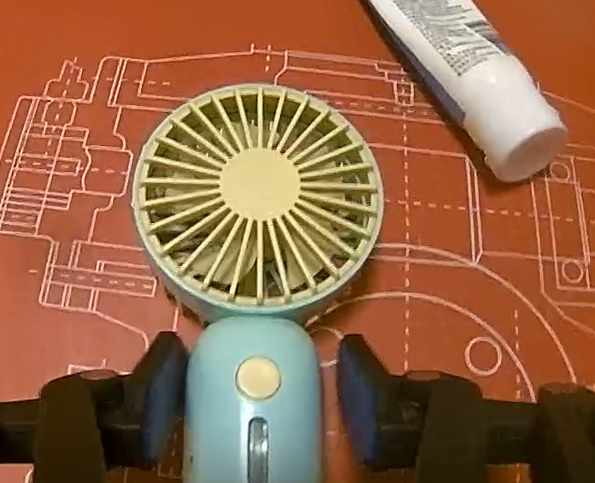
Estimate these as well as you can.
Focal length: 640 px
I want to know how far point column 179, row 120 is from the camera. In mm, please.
about 156 millimeters
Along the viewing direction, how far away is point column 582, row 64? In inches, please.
about 9.1 inches
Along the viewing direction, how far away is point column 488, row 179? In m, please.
about 0.206 meters
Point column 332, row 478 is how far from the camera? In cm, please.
about 16.1 centimeters
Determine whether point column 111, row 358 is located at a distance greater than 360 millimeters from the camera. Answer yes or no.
no
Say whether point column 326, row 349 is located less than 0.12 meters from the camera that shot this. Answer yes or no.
no
